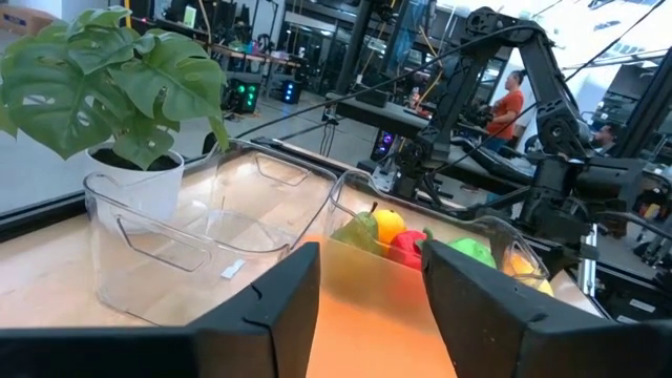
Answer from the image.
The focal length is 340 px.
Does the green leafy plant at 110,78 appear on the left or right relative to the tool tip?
Left

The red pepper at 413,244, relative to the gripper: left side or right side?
Right

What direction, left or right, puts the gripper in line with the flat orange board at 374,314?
Right

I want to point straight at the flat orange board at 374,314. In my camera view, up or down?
Down

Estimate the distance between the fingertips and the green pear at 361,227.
About 274 mm

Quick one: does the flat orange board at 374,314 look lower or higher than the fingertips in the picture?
Lower

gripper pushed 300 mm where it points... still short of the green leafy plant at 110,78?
No

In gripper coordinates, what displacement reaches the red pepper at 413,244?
Right 76 mm / down 136 mm / forward 255 mm

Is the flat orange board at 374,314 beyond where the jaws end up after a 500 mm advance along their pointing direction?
No

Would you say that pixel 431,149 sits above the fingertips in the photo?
Yes

